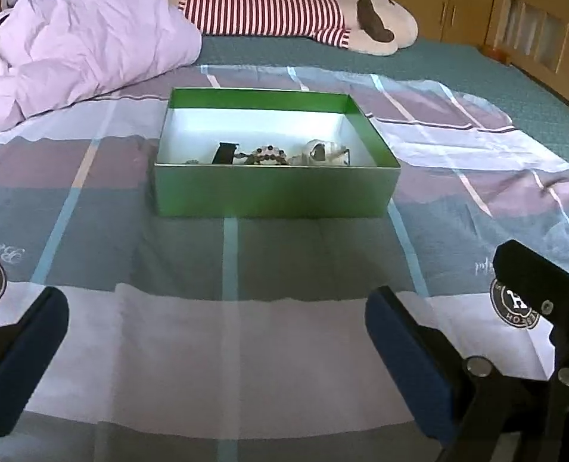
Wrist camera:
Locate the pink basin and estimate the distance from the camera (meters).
Not visible

The green box at (274, 198) is how far from the camera?
0.397 m

Locate a striped bedsheet and estimate the distance from the camera (meters).
(215, 379), 0.273 m

